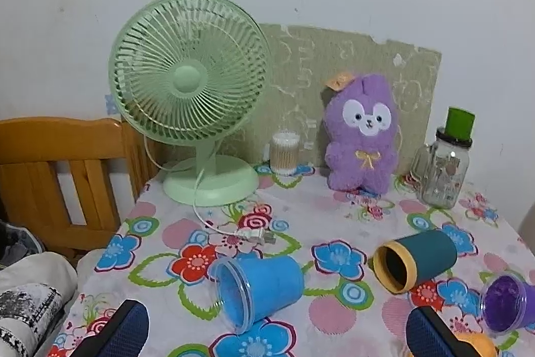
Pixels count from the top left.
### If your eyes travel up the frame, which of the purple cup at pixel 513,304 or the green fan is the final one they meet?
the green fan

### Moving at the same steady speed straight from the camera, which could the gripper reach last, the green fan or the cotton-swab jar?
the cotton-swab jar

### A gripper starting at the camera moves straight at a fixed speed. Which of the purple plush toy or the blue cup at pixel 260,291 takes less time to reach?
the blue cup

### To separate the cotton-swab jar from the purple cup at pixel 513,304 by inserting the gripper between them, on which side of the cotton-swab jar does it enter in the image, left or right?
right

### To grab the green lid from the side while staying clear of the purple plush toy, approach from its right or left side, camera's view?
right

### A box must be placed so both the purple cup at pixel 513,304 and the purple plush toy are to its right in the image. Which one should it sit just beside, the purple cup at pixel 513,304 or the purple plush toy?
the purple plush toy

